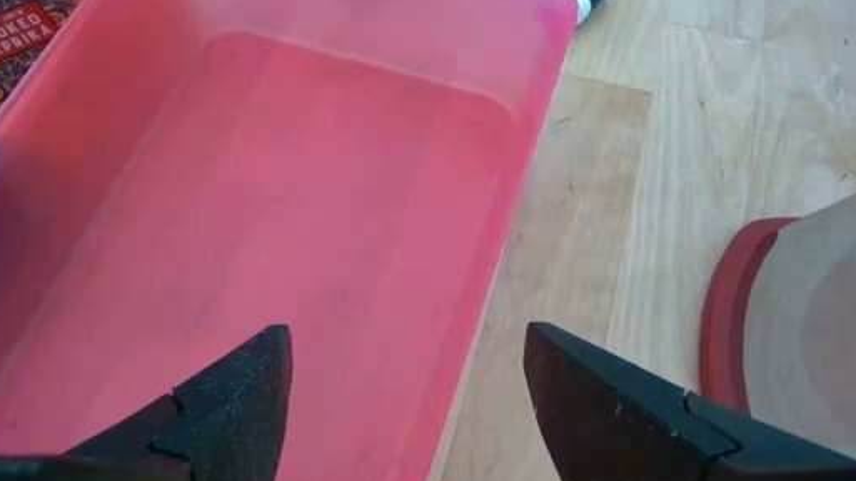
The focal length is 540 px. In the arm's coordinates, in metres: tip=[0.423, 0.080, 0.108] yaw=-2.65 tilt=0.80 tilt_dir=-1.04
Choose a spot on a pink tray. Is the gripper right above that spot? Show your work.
Pink tray: at (241, 169)
Where the gripper would land: (395, 422)
Gap right in the image ≈ -0.069 m
Gap up in the image ≈ 0.115 m
Image right, in the arm's axes = (cos(yaw), sin(yaw)) = (cos(-2.65), sin(-2.65)) = (-0.882, -0.472)
Image up, in the arm's axes = (-sin(yaw), cos(yaw)) = (0.472, -0.882)
Move = gap right · image right + gap up · image up = -0.069 · (-0.882, -0.472) + 0.115 · (0.472, -0.882) = (0.115, -0.069) m
Target = tip + move = (0.423, 0.080) + (0.115, -0.069) = (0.538, 0.011) m
Distance to move = √(0.115² + (-0.069)²) = 0.134 m
Lined up (within 0.02 m)? 0.134 ≥ 0.02, so no
